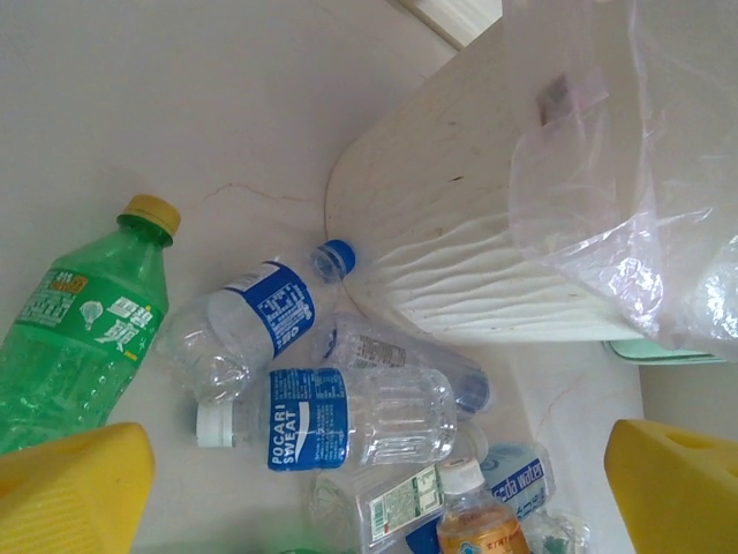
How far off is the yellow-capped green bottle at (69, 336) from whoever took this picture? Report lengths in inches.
8.1

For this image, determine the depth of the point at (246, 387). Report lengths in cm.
26.5

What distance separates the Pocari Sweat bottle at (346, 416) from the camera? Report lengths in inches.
10.7

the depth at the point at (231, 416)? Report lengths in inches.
10.6

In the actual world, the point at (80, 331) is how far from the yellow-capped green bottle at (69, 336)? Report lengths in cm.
0.4

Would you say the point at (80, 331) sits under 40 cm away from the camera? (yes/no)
Yes.

